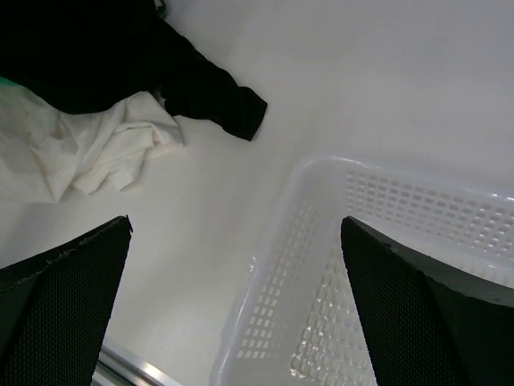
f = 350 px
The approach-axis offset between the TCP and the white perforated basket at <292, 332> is 3.2 centimetres.
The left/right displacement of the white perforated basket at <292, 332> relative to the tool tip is 5.9 centimetres right.
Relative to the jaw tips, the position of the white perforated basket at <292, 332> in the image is lower.
